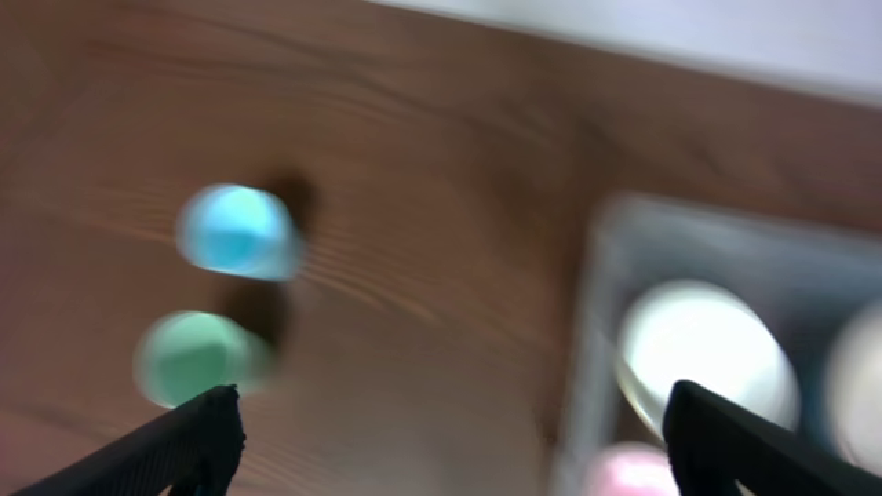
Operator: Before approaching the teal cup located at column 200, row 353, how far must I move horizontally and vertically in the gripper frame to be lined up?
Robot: 21.4 centimeters left and 18.3 centimeters down
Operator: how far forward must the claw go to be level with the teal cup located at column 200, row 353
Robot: 23.9 centimeters
